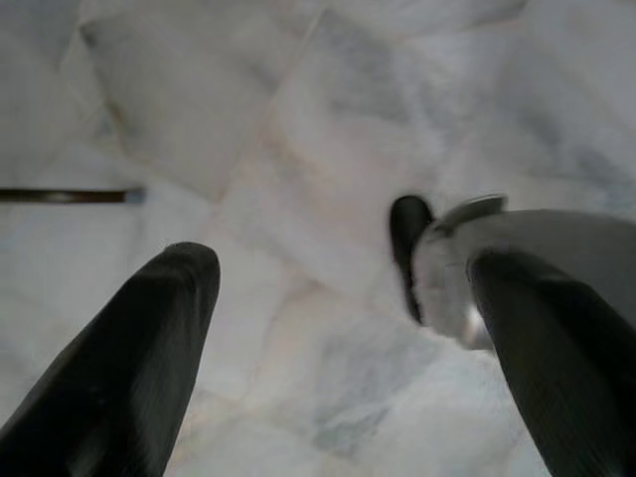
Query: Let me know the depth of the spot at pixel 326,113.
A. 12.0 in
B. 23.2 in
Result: B.
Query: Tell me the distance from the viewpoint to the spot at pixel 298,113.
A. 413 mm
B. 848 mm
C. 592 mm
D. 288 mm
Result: C.
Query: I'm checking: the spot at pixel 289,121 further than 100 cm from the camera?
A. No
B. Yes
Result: A.
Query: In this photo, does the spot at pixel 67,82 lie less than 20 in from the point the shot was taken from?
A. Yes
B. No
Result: B.
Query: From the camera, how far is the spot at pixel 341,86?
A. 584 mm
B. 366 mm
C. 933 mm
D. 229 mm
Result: A.
